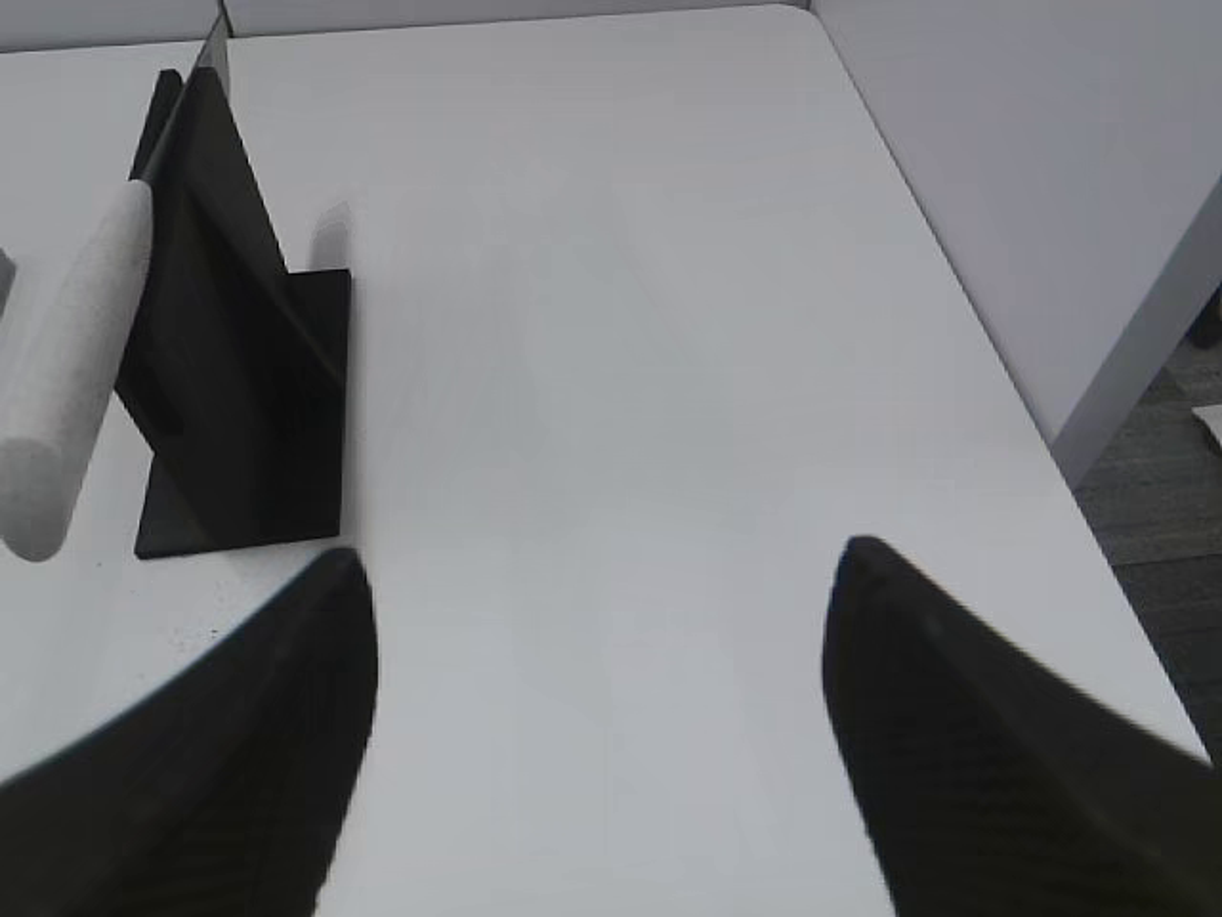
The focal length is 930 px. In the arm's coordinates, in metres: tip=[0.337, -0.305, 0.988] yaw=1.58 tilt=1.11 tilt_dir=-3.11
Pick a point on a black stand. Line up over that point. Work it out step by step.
Black stand: at (239, 363)
Spot straight below the gripper: below the image
Offset right in the image: about -0.148 m
Offset up in the image: about 0.202 m
Image right, in the arm's axes = (cos(yaw), sin(yaw)) = (cos(1.58), sin(1.58)) = (-0.009, 1.000)
Image up, in the arm's axes = (-sin(yaw), cos(yaw)) = (-1.000, -0.009)
Move = offset right * image right + offset up * image up = -0.148 * (-0.009, 1.000) + 0.202 * (-1.000, -0.009) = (-0.201, -0.150) m
New position = tip + move = (0.337, -0.305) + (-0.201, -0.150) = (0.136, -0.455) m
Length of the move = sqrt((-0.201)^2 + (-0.150)^2) = 0.251 m
Lined up before the move (within 0.02 m)? 0.251 >= 0.02, so no
